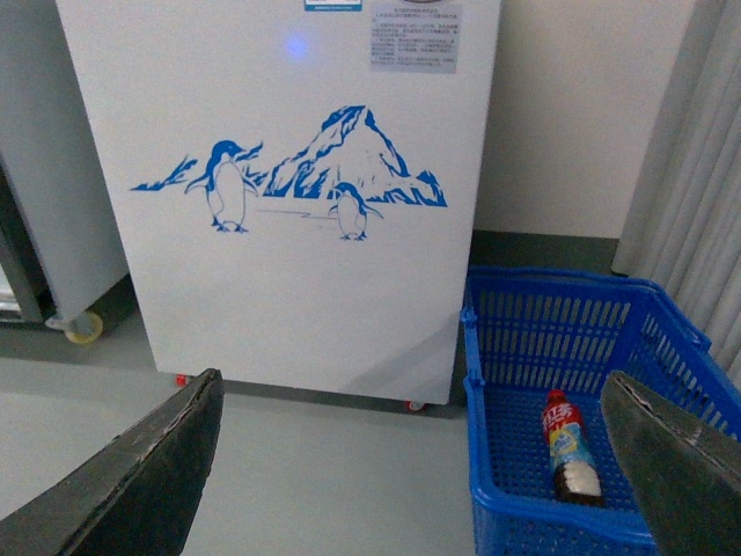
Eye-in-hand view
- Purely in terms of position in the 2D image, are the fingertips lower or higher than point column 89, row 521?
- In the 2D image, the fingertips appear higher than point column 89, row 521.
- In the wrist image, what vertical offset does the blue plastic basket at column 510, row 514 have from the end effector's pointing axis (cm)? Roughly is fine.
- It's 36 centimeters down.
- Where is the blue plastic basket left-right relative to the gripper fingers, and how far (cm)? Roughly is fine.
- About 13 centimeters right.
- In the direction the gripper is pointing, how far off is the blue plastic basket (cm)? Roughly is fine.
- The blue plastic basket: 20 centimeters.
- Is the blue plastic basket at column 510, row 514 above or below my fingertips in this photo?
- In the photo, the blue plastic basket at column 510, row 514 is below the fingertips.
